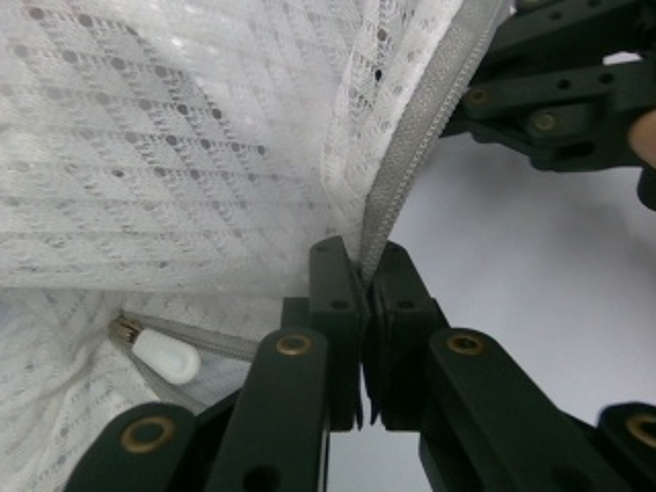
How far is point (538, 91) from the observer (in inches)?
5.27

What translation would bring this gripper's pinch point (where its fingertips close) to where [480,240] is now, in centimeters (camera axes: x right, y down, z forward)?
(5.9, -1.0, 7.6)

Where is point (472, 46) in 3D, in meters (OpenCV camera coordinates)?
(0.025, -0.035, 0.078)

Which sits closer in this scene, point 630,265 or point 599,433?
point 599,433

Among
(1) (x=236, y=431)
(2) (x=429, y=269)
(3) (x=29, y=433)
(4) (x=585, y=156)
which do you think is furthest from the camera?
(2) (x=429, y=269)

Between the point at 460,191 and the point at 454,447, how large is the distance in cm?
14.0

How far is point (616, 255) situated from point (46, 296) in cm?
24.1

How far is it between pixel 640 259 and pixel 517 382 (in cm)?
21.2

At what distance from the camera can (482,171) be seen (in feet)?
0.649

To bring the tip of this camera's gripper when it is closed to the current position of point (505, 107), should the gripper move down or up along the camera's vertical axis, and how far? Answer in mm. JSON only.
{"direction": "up", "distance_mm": 51}

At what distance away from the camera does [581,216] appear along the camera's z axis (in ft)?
0.711

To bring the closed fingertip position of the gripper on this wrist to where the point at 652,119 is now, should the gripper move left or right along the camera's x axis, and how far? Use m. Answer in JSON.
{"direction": "right", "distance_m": 0.076}

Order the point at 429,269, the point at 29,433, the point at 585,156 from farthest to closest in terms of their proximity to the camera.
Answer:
1. the point at 429,269
2. the point at 585,156
3. the point at 29,433

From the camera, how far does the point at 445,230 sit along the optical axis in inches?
7.20

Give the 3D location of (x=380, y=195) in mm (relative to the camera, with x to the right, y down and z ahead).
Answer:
(10, -10, 90)

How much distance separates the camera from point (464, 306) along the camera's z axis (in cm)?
18.1

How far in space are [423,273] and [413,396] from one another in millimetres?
101

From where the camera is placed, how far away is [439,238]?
0.181 metres

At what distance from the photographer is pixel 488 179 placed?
19.8 cm

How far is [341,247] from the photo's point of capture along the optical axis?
10.0 centimetres

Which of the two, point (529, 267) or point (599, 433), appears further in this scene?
point (529, 267)

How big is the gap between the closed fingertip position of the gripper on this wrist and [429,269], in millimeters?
72

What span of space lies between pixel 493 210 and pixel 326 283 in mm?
133

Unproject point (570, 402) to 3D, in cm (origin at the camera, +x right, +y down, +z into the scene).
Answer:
(10.5, 6.8, 19.5)

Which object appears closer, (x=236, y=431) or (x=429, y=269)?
(x=236, y=431)

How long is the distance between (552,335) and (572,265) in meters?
0.036

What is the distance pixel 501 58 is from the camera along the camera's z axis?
158mm
